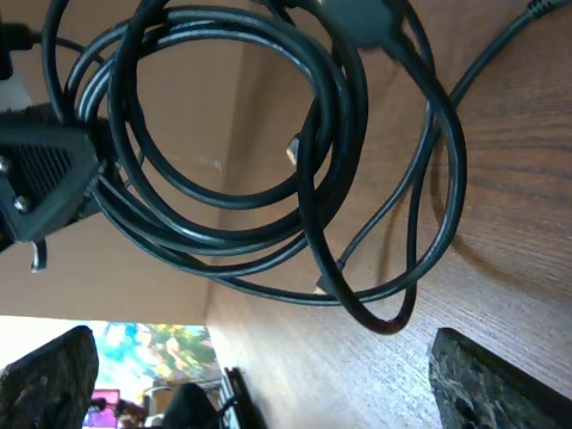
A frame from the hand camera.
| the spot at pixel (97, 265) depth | 862 mm |
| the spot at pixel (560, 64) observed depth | 182 mm |
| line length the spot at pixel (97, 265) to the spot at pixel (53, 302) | 125 mm |
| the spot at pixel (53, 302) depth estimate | 839 mm |
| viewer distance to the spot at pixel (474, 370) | 79 mm |
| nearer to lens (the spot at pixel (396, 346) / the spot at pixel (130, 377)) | The spot at pixel (396, 346) |
